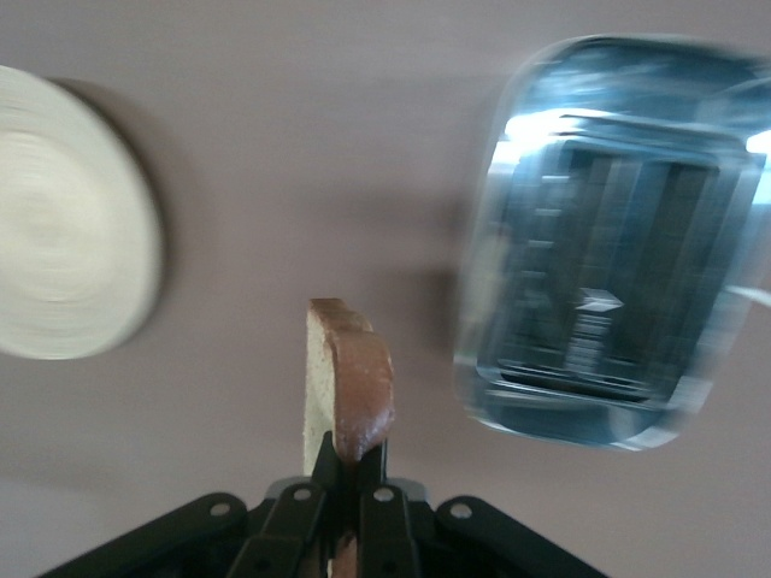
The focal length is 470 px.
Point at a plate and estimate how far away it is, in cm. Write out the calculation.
Pixel: (68, 216)
Endpoints: (82, 101), (82, 357)
Size in the image = 357 − 101 = 256 px
True size ≈ 27.5 cm
Depth = focal length × true size ÷ size in the image = 470 × 27.5 ÷ 256 = 50.5 cm
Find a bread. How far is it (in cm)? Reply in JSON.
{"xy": [347, 384], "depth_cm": 15.1}
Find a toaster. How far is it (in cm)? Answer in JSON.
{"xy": [607, 246], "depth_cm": 28.2}
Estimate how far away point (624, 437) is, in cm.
31.0
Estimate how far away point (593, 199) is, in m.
0.275
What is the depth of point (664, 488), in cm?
52.1
